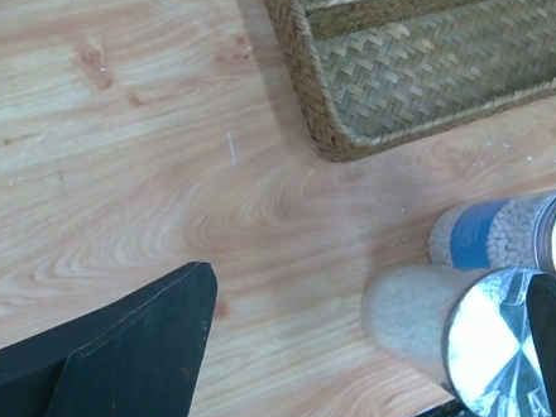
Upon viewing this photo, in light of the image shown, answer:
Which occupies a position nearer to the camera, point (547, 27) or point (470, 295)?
point (470, 295)

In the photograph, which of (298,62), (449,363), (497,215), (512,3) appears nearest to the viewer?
(449,363)

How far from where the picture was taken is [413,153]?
14.90 inches

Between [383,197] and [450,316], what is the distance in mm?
163

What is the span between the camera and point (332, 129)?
320 millimetres

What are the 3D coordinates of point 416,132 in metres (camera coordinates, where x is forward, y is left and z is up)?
(0.316, -0.082, 0.045)

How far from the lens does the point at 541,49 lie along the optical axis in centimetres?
39.3

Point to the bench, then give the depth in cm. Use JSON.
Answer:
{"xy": [77, 154], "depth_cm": 35.6}

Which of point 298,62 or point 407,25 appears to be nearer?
point 298,62

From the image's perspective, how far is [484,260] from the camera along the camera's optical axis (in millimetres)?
284

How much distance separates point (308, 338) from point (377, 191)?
109 millimetres

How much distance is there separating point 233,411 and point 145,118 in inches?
7.61

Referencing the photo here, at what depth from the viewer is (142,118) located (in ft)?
1.186

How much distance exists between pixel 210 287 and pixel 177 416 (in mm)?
37

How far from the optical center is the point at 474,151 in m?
0.383

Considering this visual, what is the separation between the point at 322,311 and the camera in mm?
364

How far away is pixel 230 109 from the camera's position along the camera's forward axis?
0.367 m

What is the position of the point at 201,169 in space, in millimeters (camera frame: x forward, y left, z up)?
(363, 47, 25)
